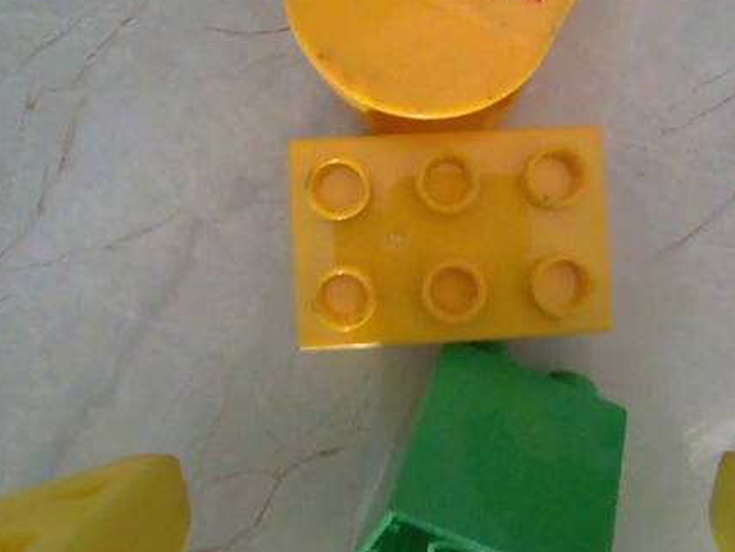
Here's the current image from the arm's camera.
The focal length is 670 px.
**Question:** Left/right offset of the green lego with respect to the end effector? A rough figure will do.
**Answer:** Right by 7 mm.

**Question:** How far apart are the jaw tips and the yellow brick at (436,238)? A rough figure will do.
**Answer:** ~35 mm.

**Question:** For the green lego, give the up-or-down offset from the gripper's boresight in the wrist image. A rough figure will do.
**Answer:** Down by 5 mm.

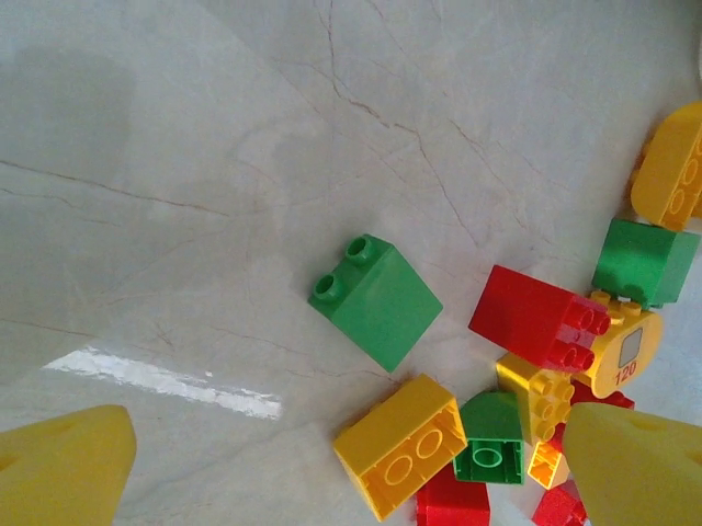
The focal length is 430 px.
**Question:** Left/right offset of the green brick at (494,455) with respect to the end effector? A rough figure will do.
**Answer:** Right by 70 mm.

**Question:** How far apart are the jaw tips and the green lego at (374,296)? A rough figure will do.
**Answer:** ~53 mm.

**Question:** For the yellow brick at (400,444), give the up-or-down offset from the gripper's boresight in the wrist image. A rough figure will do.
**Answer:** Down by 64 mm.

